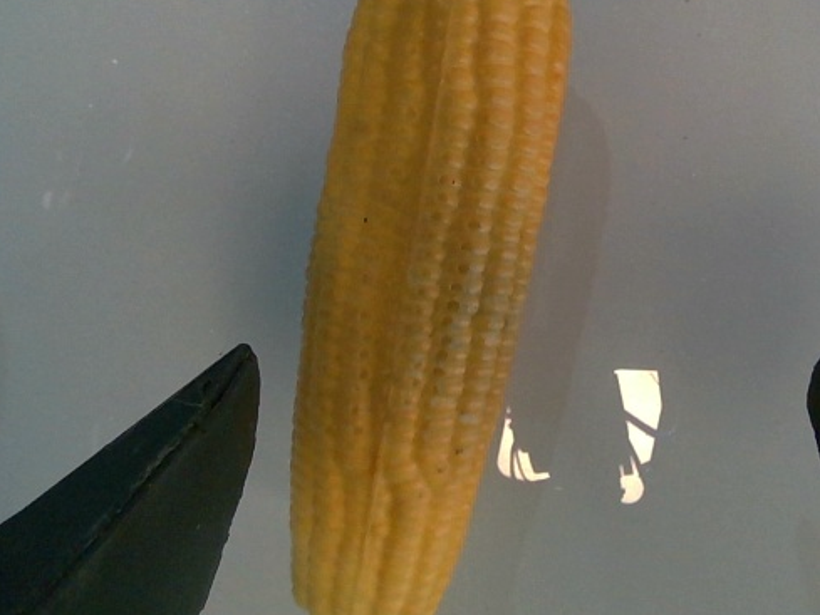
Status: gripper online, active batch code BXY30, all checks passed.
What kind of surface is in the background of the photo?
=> A smooth, shiny grey surface
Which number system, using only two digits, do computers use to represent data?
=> Binary
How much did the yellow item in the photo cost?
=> The photo doesn't show its price, so I can't tell.
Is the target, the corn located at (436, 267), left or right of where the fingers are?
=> left
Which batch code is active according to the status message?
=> The active batch code is BXY30.
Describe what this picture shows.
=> A yellow ear of corn lies on a shiny grey surface with bright reflections, and dark gripper fingers show at the left and right edges.
